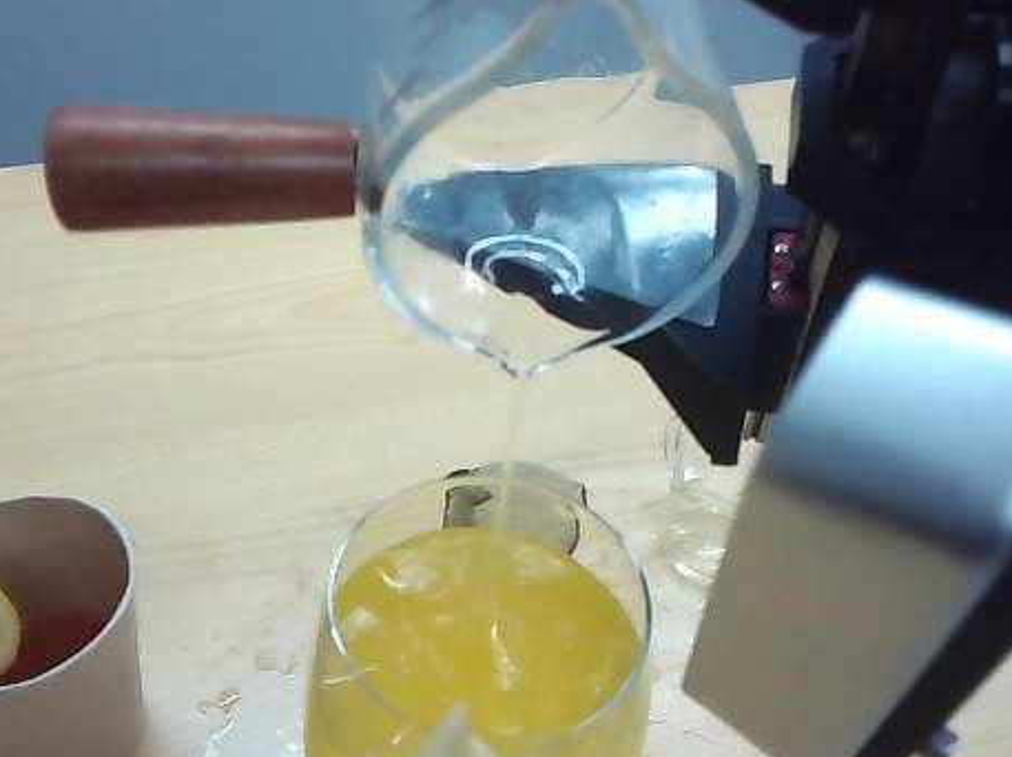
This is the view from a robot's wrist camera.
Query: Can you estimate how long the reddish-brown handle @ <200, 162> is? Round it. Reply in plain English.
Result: It's about 0.04 m long.
